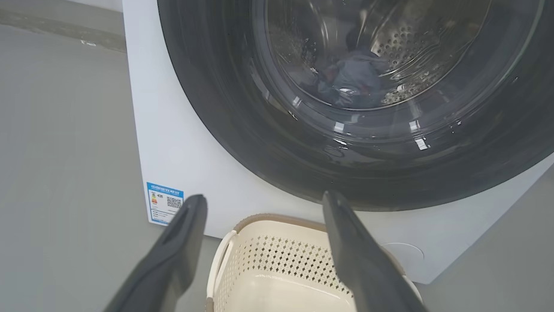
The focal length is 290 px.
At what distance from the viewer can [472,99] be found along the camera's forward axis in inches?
13.36

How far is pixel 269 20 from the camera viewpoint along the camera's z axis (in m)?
0.333

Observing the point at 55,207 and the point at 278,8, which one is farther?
the point at 55,207

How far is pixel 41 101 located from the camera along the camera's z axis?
753 millimetres

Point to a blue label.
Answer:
(165, 202)

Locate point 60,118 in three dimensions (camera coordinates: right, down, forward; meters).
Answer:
(-0.556, -0.096, 0.733)

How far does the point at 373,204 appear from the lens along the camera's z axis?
0.405 m

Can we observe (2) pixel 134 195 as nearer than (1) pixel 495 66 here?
No

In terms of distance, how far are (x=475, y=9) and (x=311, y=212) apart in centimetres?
35.1

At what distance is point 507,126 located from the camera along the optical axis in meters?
0.320

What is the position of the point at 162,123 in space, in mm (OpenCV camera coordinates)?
(-164, -46, 417)

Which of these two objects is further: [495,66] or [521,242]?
[521,242]

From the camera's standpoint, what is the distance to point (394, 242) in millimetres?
518

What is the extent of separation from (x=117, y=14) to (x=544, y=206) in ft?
5.076

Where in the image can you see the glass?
(399,30)

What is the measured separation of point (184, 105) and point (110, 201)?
0.348 m

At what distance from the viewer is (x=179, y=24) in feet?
0.971

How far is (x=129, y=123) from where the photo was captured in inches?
30.08

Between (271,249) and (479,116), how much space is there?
379 millimetres
